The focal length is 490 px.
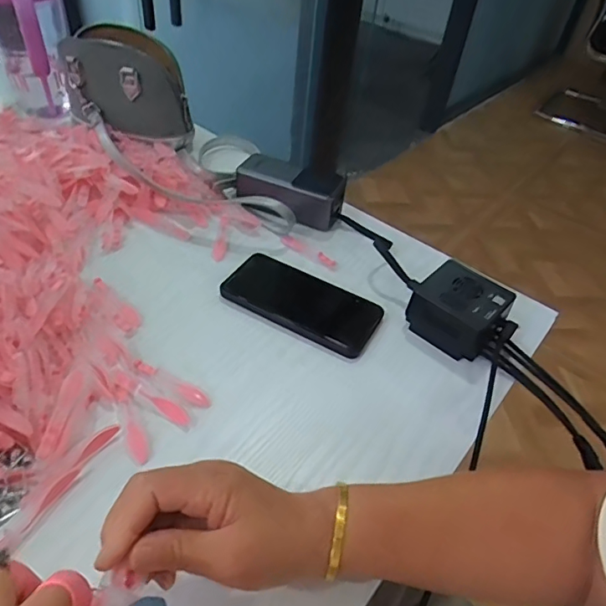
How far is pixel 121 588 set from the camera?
24.9 centimetres

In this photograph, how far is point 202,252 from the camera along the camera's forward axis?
56.3 centimetres

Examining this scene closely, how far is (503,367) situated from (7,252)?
500 millimetres

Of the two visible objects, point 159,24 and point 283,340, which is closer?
point 283,340

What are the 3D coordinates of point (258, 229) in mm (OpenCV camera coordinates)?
(-54, -89, 596)

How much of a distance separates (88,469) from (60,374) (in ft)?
0.311

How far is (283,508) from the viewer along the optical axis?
0.275 metres

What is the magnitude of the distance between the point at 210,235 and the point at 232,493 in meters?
0.369

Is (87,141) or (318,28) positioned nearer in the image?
(87,141)

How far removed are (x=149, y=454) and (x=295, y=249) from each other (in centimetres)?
28.6

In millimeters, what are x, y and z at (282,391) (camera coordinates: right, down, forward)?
(-18, 78, 435)

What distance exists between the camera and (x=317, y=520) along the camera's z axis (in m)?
0.284

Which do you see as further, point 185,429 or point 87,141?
point 87,141

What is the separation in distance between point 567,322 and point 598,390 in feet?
1.227

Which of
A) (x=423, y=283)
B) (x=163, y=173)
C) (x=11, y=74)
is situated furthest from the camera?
(x=11, y=74)

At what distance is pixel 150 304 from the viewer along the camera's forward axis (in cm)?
49.2

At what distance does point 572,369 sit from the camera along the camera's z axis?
162.6 centimetres

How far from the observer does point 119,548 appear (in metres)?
0.246

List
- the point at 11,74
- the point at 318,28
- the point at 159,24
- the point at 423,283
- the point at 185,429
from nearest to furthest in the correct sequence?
1. the point at 185,429
2. the point at 423,283
3. the point at 11,74
4. the point at 318,28
5. the point at 159,24

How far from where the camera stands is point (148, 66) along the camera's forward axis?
24.50 inches

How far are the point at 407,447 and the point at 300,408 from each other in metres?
0.095

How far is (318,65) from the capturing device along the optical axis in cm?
154.2

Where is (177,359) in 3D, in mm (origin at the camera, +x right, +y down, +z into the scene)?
(-113, 51, 446)
